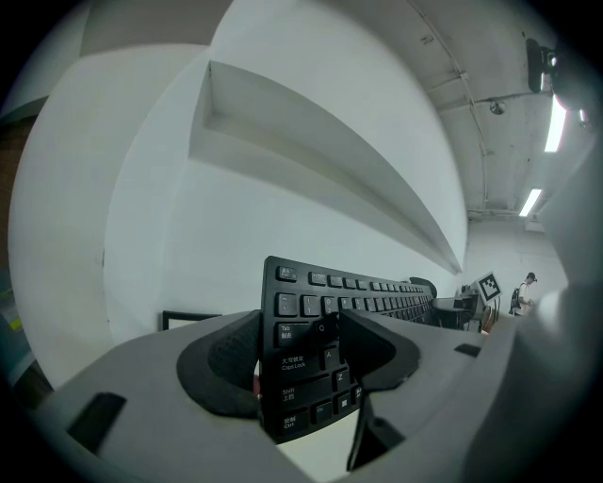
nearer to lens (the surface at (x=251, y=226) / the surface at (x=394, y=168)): The surface at (x=251, y=226)
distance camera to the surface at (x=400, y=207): 55.7 cm
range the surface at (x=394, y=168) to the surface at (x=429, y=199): 33.0 cm
